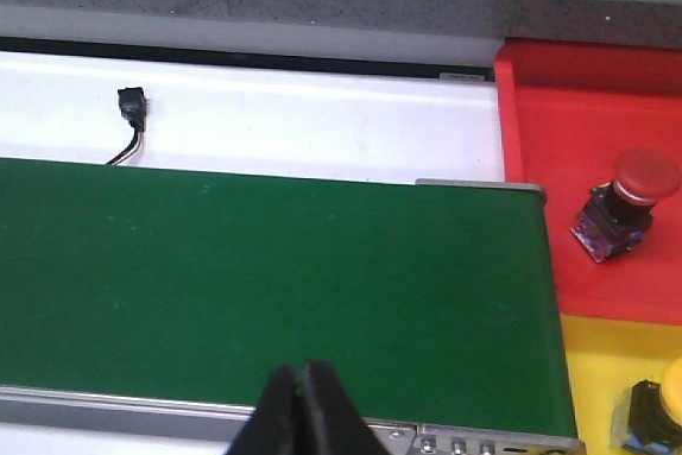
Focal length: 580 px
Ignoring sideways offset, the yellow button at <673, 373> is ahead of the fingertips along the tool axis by 0.15 m.
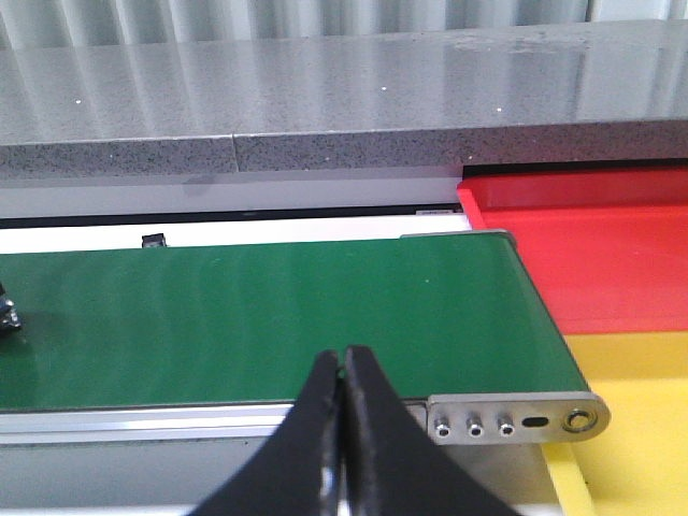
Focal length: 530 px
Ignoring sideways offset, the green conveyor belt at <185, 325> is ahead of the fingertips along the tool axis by 0.17 m.
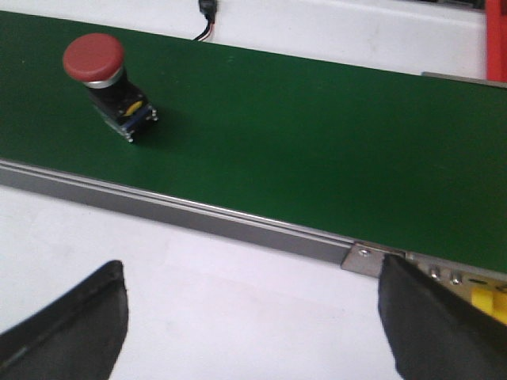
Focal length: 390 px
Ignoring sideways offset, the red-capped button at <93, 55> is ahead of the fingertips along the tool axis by 0.14 m.
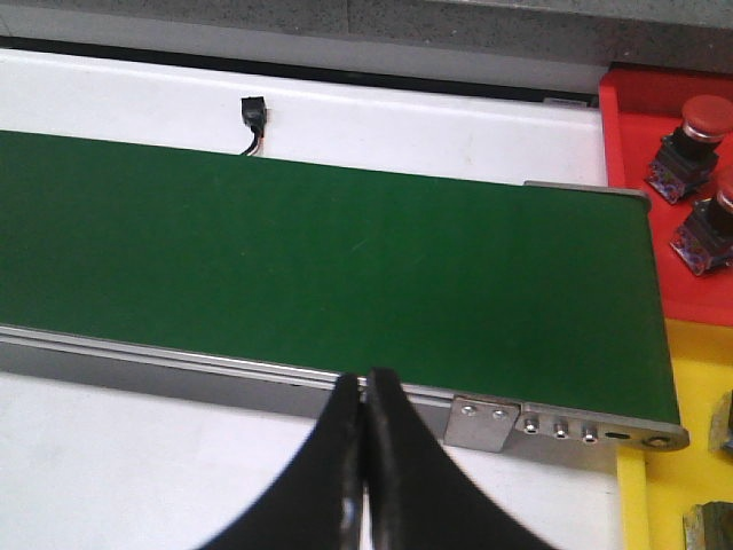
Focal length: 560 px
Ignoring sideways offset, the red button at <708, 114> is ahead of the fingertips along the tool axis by 0.31 m.
